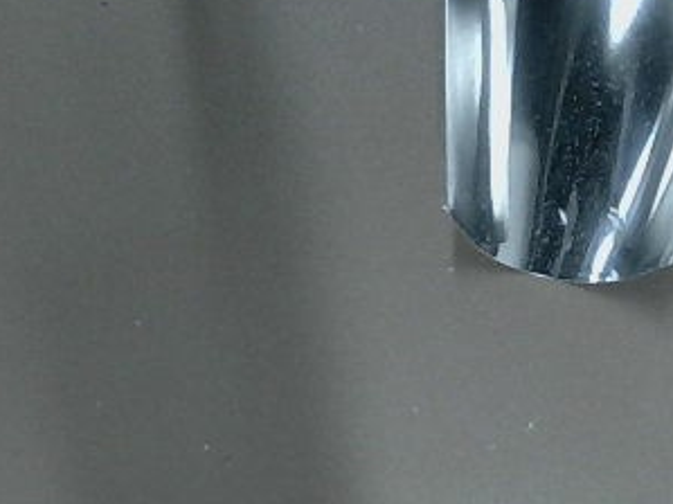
Prompt: The spot at pixel column 653, row 88 and the spot at pixel column 21, row 444: which of them is farther from the lens?
Response: the spot at pixel column 21, row 444

Prompt: The spot at pixel column 176, row 120 to the spot at pixel column 356, row 444, how far?
Response: about 11.4 cm

Prompt: need distance the spot at pixel column 653, row 88 to the spot at pixel column 21, row 444
Response: about 22.3 cm

Prompt: camera to the spot at pixel column 7, row 259 distance pls
Response: about 34.0 cm

Prompt: For this image, determine the depth of the spot at pixel column 176, row 120.
Response: about 33.3 cm

